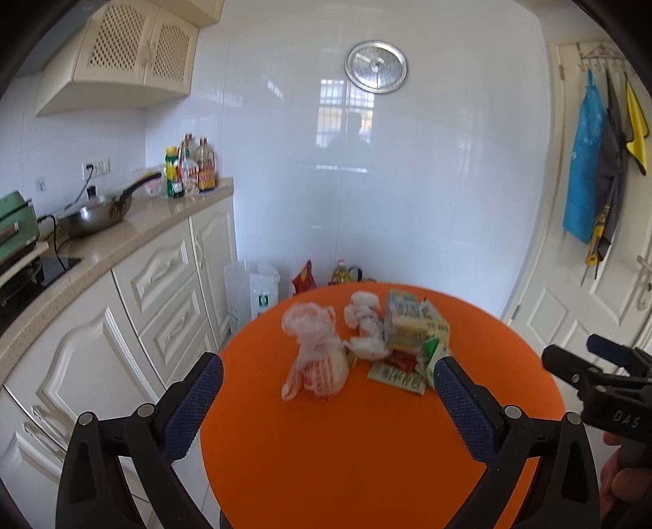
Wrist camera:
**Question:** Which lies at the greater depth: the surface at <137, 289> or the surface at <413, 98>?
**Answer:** the surface at <413, 98>

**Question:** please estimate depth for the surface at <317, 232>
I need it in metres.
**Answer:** around 1.50 m

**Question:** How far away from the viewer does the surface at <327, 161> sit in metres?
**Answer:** around 1.31 m

